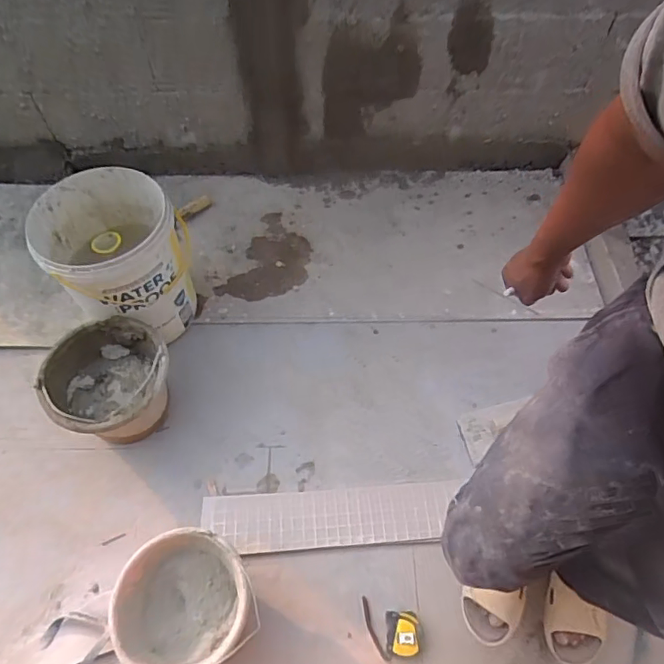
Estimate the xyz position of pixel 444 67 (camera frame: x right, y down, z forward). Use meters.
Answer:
(0.310, -0.732, 1.439)

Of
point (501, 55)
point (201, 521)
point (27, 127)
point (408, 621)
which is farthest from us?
point (27, 127)

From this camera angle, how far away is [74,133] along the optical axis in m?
1.548

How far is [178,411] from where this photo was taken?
1256mm

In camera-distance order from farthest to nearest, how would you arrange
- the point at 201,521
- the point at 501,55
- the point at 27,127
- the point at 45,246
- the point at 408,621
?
the point at 27,127 → the point at 501,55 → the point at 45,246 → the point at 201,521 → the point at 408,621

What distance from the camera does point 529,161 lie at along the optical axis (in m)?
1.586

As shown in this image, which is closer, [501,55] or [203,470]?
[203,470]

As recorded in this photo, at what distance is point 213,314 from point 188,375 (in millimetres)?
194

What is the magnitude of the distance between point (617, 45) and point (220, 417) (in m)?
1.348

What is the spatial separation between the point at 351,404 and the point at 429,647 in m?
0.548

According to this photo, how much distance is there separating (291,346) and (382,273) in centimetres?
37.2

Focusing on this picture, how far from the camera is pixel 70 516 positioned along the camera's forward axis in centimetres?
116.2

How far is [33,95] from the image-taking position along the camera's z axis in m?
1.436

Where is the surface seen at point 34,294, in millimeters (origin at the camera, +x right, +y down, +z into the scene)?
(-828, -105, 1448)

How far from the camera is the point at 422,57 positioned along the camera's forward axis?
146.0 cm

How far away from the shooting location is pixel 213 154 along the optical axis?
167.3 centimetres

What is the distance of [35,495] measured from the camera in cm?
118.8

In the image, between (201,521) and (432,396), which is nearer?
(201,521)

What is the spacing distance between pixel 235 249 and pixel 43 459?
739 mm

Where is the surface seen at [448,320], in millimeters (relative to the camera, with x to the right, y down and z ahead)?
(320, -32, 1435)

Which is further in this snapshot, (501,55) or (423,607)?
(501,55)

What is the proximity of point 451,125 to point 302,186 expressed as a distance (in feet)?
1.664

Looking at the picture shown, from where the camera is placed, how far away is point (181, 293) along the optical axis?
1.299 metres
